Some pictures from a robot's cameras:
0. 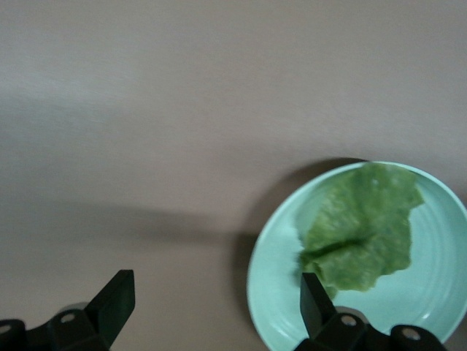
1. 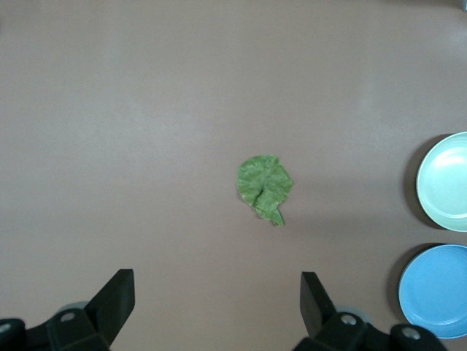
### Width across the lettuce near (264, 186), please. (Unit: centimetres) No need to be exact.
approx. 11 cm

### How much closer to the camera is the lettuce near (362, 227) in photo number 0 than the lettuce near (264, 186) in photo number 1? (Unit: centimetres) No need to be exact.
35 cm

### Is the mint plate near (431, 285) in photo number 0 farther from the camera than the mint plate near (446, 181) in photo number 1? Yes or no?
no

